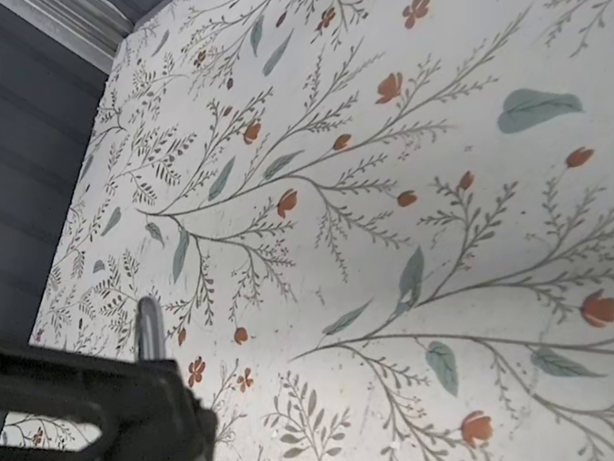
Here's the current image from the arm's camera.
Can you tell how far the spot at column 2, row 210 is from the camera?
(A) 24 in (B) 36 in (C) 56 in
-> (A) 24 in
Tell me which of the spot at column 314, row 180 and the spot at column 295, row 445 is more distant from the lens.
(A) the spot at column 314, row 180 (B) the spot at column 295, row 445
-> (A) the spot at column 314, row 180
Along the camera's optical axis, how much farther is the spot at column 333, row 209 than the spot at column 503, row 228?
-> 3 in
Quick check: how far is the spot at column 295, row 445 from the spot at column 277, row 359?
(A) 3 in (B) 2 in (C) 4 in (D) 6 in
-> (B) 2 in
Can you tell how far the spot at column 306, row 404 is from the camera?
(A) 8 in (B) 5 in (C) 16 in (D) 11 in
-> (D) 11 in
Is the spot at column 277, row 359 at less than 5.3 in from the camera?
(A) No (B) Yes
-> (A) No
